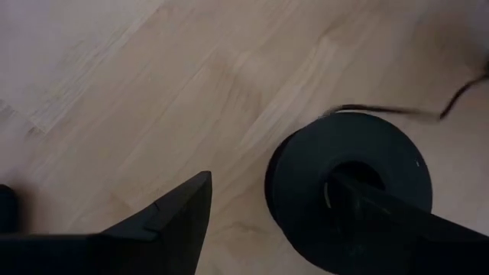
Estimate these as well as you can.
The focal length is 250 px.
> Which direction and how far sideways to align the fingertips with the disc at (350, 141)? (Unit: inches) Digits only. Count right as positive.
1.4
